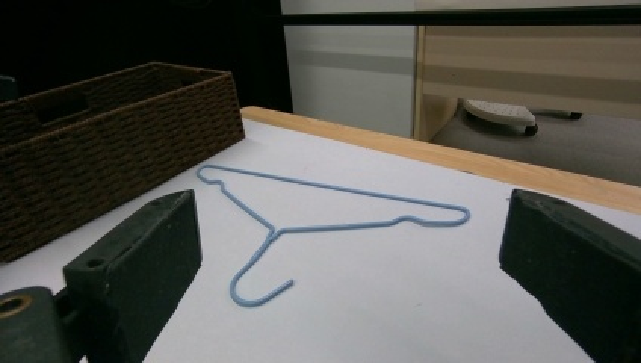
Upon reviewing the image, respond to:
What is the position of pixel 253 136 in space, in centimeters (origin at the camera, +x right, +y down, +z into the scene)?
(-12.3, -8.2, 60.7)

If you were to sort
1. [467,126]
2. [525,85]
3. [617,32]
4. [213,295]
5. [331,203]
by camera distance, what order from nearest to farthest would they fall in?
[213,295] → [331,203] → [617,32] → [525,85] → [467,126]

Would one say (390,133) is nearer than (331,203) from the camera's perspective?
No

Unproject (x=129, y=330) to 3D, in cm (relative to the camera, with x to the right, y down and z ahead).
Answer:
(-3.5, 2.8, 6.0)

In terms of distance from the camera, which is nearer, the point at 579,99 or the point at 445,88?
the point at 579,99

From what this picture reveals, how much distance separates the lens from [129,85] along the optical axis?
0.654 m

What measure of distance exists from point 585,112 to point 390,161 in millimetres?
1104

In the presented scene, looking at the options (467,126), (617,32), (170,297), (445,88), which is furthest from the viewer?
(467,126)

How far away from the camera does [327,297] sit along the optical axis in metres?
0.295

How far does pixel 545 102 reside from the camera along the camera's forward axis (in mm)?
1224

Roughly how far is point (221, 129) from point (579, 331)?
0.545 metres

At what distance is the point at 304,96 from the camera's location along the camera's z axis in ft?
6.181

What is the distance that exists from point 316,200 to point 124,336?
0.363m

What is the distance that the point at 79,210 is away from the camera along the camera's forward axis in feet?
1.374

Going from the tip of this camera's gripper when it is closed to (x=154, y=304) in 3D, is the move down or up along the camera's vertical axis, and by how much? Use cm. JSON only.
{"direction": "down", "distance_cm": 1.9}

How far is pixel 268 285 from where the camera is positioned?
1.032ft

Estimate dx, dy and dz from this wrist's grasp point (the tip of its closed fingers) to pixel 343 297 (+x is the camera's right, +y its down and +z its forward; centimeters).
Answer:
(1.3, 9.7, 18.1)

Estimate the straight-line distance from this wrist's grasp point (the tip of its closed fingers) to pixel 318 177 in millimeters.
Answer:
352

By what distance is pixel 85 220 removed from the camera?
1.399 ft

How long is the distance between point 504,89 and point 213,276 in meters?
1.356

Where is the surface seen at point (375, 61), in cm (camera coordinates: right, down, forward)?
(25.9, -55.7, 152.6)

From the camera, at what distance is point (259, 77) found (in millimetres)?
1439

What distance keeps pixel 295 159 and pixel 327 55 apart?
1297 millimetres

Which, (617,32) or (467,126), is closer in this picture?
(617,32)

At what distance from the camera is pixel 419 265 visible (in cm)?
31.4

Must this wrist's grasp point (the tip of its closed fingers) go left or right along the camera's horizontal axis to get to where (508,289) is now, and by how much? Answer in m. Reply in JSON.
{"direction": "right", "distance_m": 0.153}

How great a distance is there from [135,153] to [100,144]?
4.4cm
